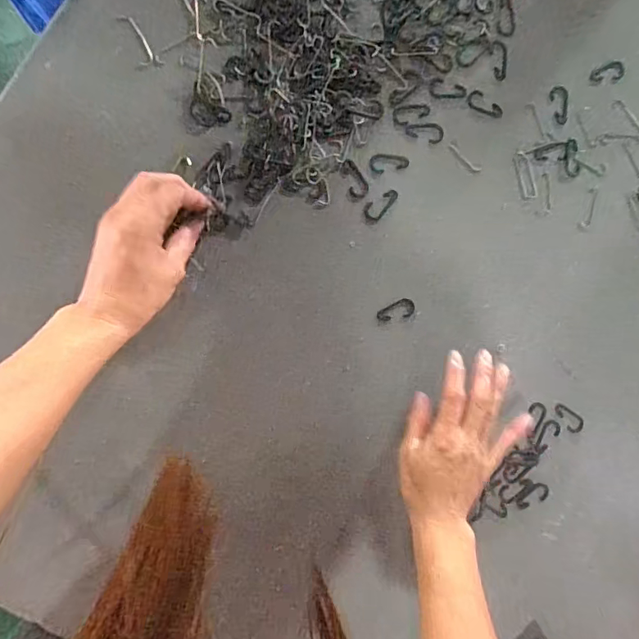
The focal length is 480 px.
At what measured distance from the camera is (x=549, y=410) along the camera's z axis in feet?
1.585

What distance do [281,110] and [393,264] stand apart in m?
0.172

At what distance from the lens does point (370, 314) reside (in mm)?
451

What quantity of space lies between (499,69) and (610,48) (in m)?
0.120

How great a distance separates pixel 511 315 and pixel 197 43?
383 mm

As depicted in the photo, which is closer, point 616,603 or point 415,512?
point 415,512

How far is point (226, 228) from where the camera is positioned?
1.399 feet

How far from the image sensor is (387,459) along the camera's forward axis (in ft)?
1.502

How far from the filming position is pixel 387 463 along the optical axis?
458mm

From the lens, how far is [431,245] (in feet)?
1.504

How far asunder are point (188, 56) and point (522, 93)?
31.3 cm

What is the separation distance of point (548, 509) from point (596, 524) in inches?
2.24

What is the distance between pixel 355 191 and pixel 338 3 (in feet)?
0.550

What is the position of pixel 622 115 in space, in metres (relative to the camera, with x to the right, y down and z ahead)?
(0.302, -0.204, 0.479)

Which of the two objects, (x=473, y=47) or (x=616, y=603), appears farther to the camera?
(x=616, y=603)

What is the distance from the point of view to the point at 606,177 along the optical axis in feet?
1.576

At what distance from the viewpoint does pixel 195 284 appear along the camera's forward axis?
0.423 meters

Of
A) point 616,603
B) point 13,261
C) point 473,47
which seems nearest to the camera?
point 13,261

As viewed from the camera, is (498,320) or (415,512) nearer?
(415,512)

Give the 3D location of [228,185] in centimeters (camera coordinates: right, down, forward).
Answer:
(-8.0, -11.8, 42.3)

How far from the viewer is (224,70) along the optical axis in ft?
1.383

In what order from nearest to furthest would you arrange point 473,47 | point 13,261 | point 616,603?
1. point 13,261
2. point 473,47
3. point 616,603

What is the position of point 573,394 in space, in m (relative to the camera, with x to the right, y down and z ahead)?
(0.257, 0.076, 0.484)
